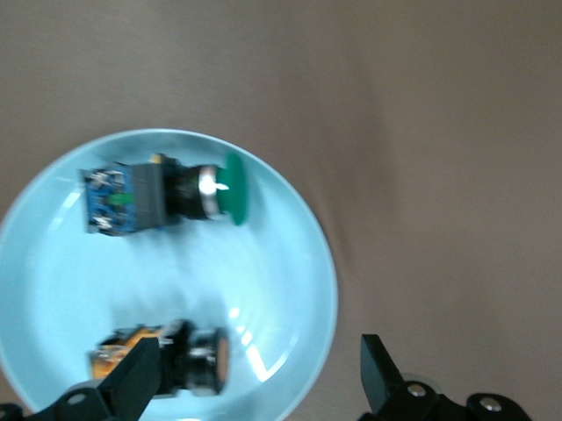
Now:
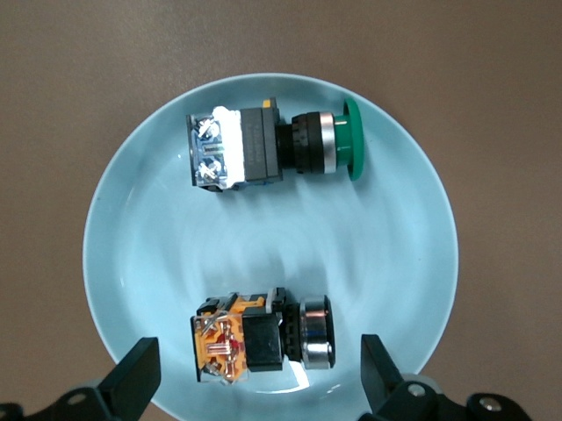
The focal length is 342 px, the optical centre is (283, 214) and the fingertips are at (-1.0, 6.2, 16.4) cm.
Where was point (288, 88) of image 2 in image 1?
[183, 140]
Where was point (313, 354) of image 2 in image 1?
[200, 383]
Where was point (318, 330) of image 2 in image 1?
[207, 360]
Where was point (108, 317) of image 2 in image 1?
[18, 354]
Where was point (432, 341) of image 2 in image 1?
[316, 366]
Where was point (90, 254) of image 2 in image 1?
out of view
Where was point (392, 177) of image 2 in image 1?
[282, 219]
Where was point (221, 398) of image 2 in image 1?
out of view
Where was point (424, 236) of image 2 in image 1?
[311, 272]
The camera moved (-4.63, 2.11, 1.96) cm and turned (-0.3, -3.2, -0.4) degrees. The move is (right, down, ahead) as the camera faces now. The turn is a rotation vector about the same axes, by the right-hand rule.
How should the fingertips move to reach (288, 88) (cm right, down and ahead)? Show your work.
In image 1: (183, 140)
Lens distortion: small
With the camera's turn undone = (183, 140) rotated by (0.3, 3.2, 0.4) degrees = (204, 139)
Shift in x = 204 - 288 = -84 px
Pixels from centre = 204 - 283 = -79 px
Depth = (focal length * move right - pixels from centre * move ahead) / shift = (342 * (-4.63) - (-79) * 1.96) / (-84) = (-1583.46 - (-154.84)) / (-84) = -1428.62 / (-84) = 17.0 cm
Right of the camera = (x - centre x) * depth / focal length = (288 - 283) * 17.0 / 342 = 0.2 cm
Down from the camera = (y - centre y) * depth / focal length = (88 - 214) * 17.0 / 342 = -6.3 cm
From the fingertips = (right, down, depth) - fingertips = (0.2, -6.3, 17.0) - (-1.0, 6.2, 16.4) = (1.2, -12.5, 0.6) cm
Would closing now pinch that exact spot? no
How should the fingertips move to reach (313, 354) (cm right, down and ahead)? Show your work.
In image 1: (200, 383)
Lens distortion: small
With the camera's turn undone = (200, 383) rotated by (0.3, 3.2, 0.4) degrees = (219, 378)
Shift in x = 219 - 313 = -94 px
Pixels from centre = 219 - 283 = -64 px
Depth = (focal length * move right - pixels from centre * move ahead) / shift = (342 * (-4.63) - (-64) * 1.96) / (-94) = (-1583.46 - (-125.44)) / (-94) = -1458.02 / (-94) = 15.5 cm
Right of the camera = (x - centre x) * depth / focal length = (313 - 283) * 15.5 / 342 = 1.4 cm
Down from the camera = (y - centre y) * depth / focal length = (354 - 214) * 15.5 / 342 = 6.3 cm
From the fingertips = (right, down, depth) - fingertips = (1.4, 6.3, 15.5) - (-1.0, 6.2, 16.4) = (2.4, 0.1, -0.9) cm
Would closing now pinch that exact spot? maybe
